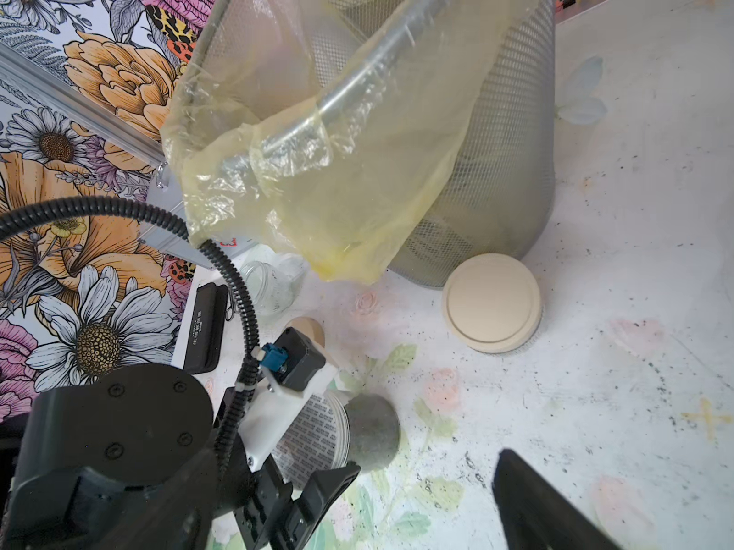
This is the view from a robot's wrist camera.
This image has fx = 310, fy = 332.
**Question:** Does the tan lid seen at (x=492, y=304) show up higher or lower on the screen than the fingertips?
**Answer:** higher

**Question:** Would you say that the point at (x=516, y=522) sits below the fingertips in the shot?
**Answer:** yes

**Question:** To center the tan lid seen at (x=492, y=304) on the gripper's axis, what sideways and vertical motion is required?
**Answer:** 4.6 inches right, 1.7 inches down

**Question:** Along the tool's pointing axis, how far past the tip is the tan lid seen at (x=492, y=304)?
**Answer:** roughly 6.8 inches

